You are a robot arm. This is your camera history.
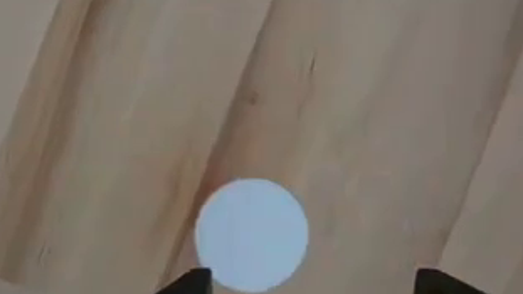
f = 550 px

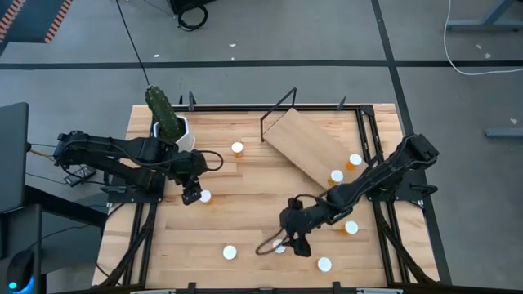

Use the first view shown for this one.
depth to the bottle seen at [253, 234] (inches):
8.3
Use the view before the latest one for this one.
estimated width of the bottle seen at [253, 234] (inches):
1.7
